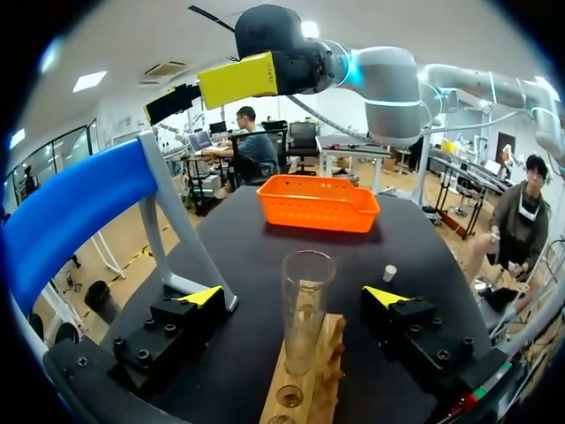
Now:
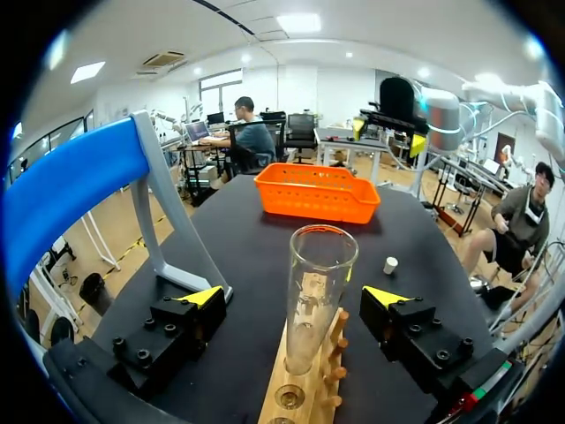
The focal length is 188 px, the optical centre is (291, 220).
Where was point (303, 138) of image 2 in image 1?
[305, 146]
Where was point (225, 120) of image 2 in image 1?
[227, 129]
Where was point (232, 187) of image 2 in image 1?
[236, 200]
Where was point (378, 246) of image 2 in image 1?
[378, 254]
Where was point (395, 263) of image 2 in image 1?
[393, 271]
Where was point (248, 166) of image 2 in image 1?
[251, 176]
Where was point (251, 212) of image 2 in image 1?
[254, 223]
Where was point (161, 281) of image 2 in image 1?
[168, 290]
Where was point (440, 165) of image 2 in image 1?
[442, 169]
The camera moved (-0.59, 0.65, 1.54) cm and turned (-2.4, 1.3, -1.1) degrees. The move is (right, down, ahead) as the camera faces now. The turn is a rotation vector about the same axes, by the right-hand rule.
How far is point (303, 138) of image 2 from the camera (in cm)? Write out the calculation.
In image 1: (305, 146)
Lens distortion: too large to triangulate
Estimated depth ≈ 306.5 cm
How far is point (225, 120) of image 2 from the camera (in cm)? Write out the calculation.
In image 1: (227, 129)
Lens distortion: too large to triangulate
Estimated depth ≈ 493.1 cm
